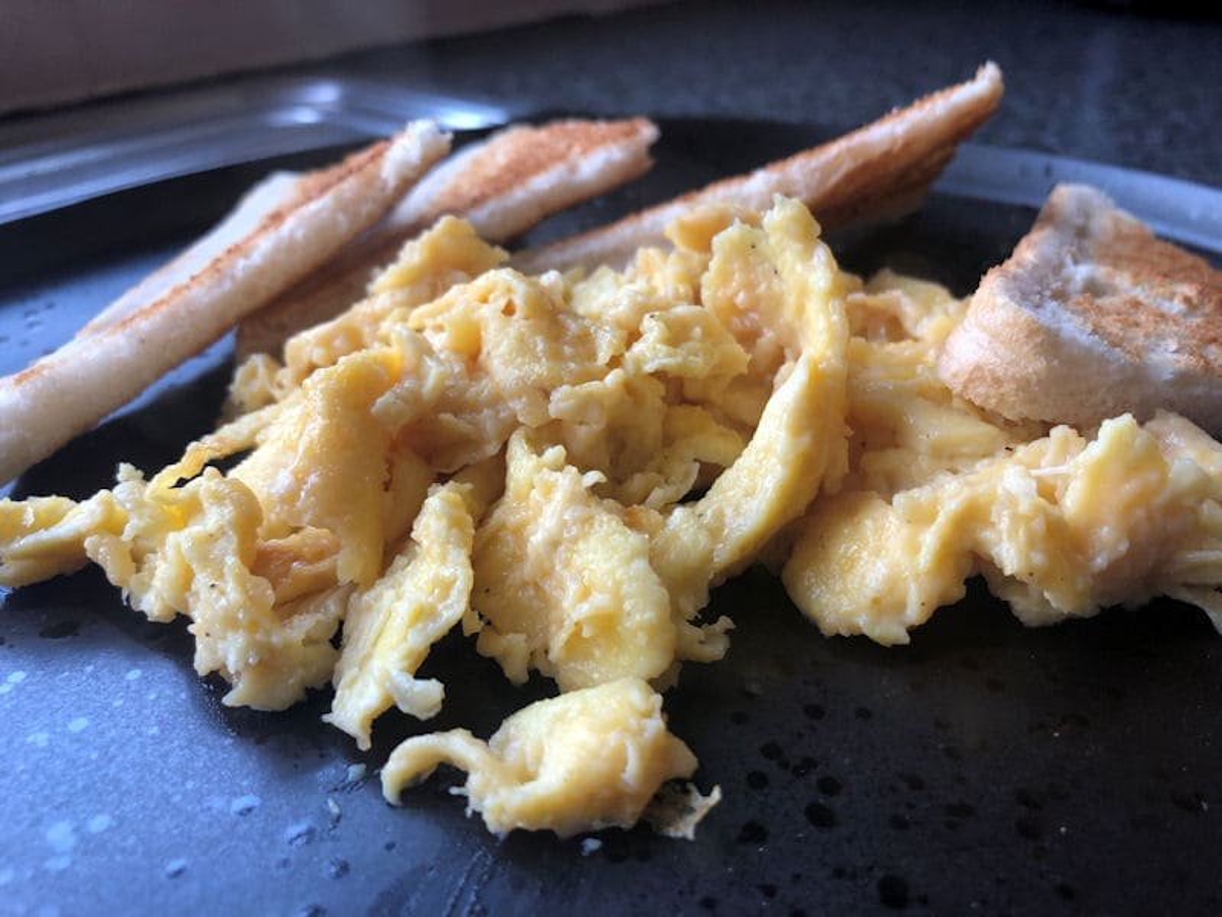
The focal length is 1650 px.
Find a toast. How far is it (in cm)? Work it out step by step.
Location: (814, 178)
Edge pixels: (521, 269), (993, 109)
Apparent size = √((993 − 521)² + (269 − 109)²) = 498 px
Physical size ≈ 9.5 cm
Distance = focal length × physical size / apparent size = 1650 × 9.5 / 498 = 31.5 cm
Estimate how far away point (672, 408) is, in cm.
26.2
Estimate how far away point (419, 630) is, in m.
0.233
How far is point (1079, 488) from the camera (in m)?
0.239
